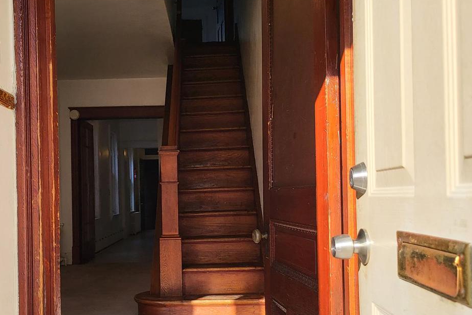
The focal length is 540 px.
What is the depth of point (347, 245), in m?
1.039
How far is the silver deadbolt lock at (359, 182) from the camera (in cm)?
107.1
